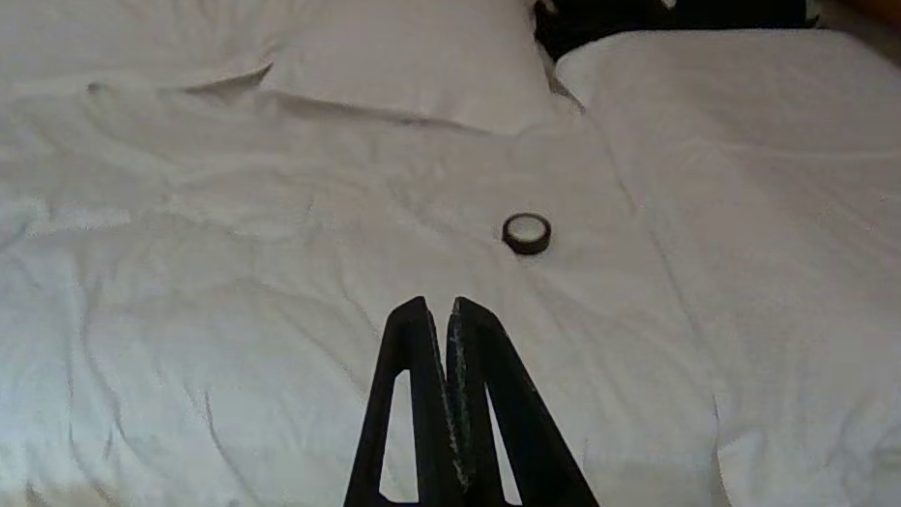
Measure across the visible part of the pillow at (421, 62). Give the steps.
Physical size ≈ 39.3 cm
Edges: (275, 62), (542, 62)
Size in pixels = 542 - 275 = 267 px
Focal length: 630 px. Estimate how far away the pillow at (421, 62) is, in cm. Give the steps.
Distance = focal length * physical size / size in pixels = 630 * 39.3 / 267 = 92.7 cm
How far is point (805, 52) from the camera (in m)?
0.87
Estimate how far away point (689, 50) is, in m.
0.87
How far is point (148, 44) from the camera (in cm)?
96.4
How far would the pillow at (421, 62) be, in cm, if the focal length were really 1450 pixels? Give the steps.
Distance = focal length * physical size / size in pixels = 1450 * 39.3 / 267 = 213.4 cm
